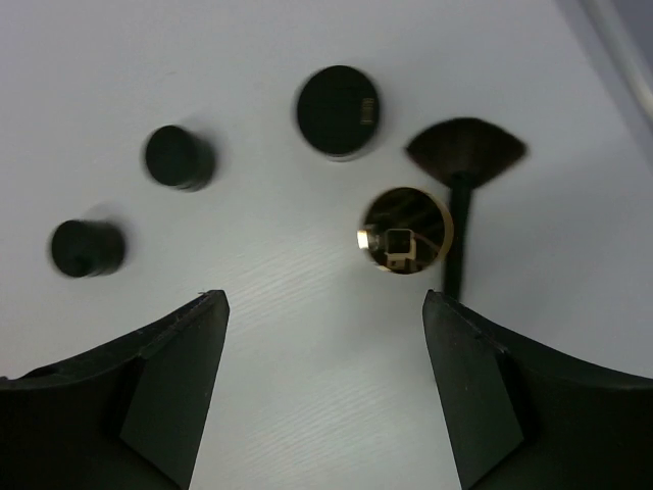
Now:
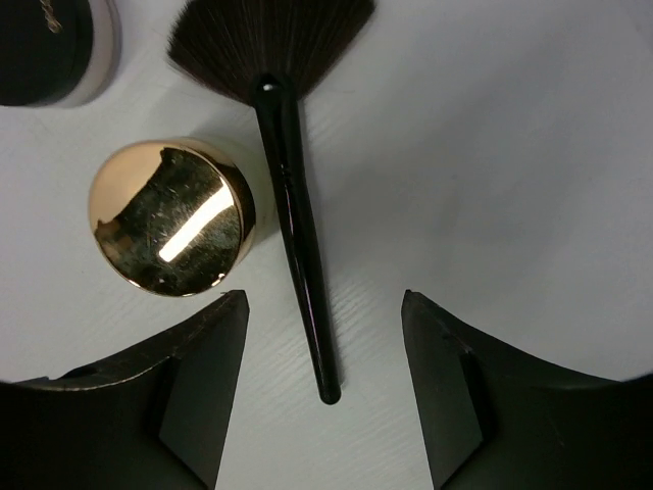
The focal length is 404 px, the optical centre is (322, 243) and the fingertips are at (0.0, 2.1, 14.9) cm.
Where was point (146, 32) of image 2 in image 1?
[395, 135]
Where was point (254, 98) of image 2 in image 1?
[449, 181]
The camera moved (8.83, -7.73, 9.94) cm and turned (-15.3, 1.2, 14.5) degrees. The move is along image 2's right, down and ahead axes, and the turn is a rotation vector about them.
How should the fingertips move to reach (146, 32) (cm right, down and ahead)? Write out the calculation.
Same point in image 1: (395, 135)
Lens distortion: small
With the camera's turn undone = (395, 135) rotated by (15.3, -1.2, -14.5) degrees = (347, -8)
Parallax in x = 347 - 146 = 201 px
Pixels from centre = 347 - 322 = 25 px
Depth = (focal length * move right - pixels from centre * move ahead) / parallax = (404 * 8.83 - 25 * 9.94) / 201 = (3567.32 - 248.5) / 201 = 3318.82 / 201 = 16.5 cm
Right of the camera ~ -7.3 cm
Down from the camera ~ -8.8 cm
From the fingertips = (right, down, depth) - fingertips = (-7.3, -8.8, 16.5) - (0.0, 2.1, 14.9) = (-7.3, -10.9, 1.6) cm
Would the fingertips close on that exact spot? no
